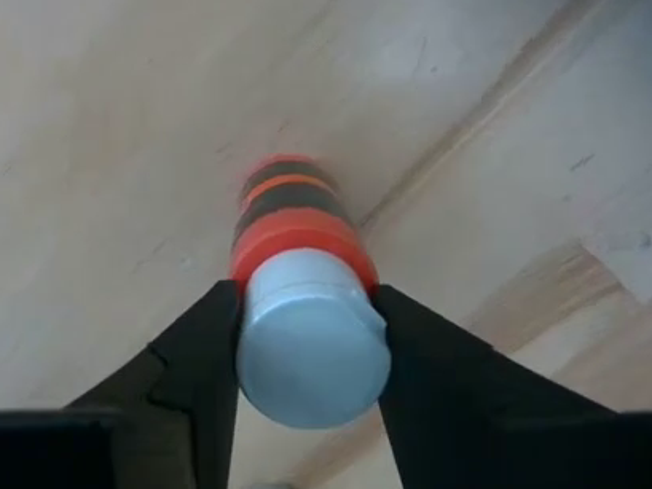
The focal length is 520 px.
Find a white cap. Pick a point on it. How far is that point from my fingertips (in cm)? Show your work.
Where the fingertips would meet: at (304, 305), depth: about 11.0 cm
White cap: at (313, 354), depth: about 8.7 cm
Forward = object depth - fingertip depth = 8.7 - 11.0 = -2.3 cm
Right of the fingertips: about -0.1 cm
Down from the fingertips: about 0.4 cm
Distance = sqrt(forward^2 + right^2 + down^2) = sqrt((-2.3)^2 + (-0.1)^2 + 0.4^2) = 2.3 cm
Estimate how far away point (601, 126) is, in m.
0.169
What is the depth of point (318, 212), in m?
0.119
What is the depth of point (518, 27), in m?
0.160
